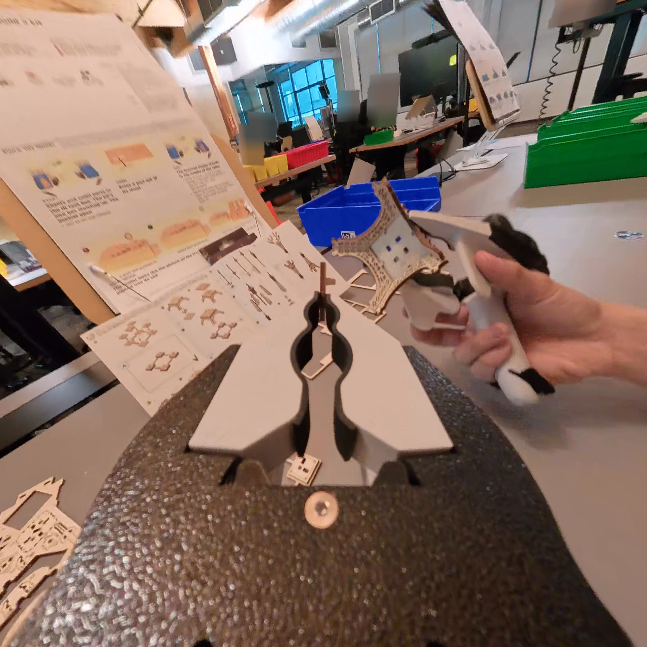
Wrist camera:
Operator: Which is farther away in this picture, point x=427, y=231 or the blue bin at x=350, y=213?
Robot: blue bin at x=350, y=213
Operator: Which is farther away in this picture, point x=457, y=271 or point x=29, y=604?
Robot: point x=457, y=271
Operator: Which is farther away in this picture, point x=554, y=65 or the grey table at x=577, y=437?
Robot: point x=554, y=65
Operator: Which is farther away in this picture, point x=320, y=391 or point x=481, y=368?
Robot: point x=320, y=391
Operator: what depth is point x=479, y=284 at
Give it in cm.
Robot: 18.7
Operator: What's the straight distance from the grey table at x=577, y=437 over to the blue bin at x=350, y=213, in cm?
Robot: 53.0
